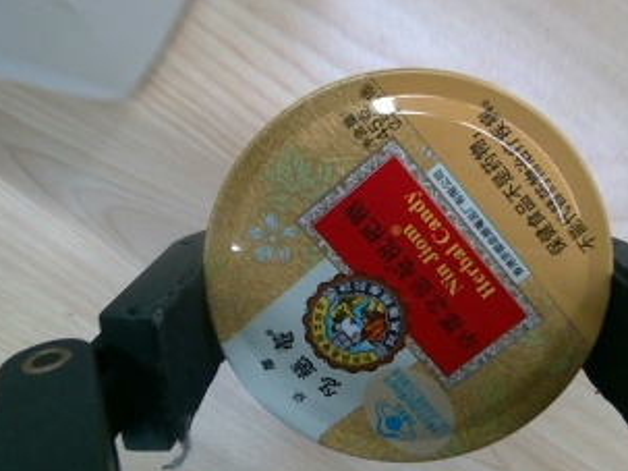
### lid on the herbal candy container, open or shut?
shut

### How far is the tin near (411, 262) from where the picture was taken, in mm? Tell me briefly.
It's roughly 68 mm from the lens.

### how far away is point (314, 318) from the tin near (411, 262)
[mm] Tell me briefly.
Around 18 mm.

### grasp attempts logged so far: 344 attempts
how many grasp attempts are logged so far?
344 attempts

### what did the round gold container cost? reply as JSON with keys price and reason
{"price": null, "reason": "can't tell the price from the photo"}

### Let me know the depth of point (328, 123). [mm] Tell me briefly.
67 mm or so.

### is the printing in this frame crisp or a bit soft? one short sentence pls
It's a bit soft, with the smaller characters hard to make out.

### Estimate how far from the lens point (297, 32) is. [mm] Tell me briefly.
Its depth is about 172 mm.

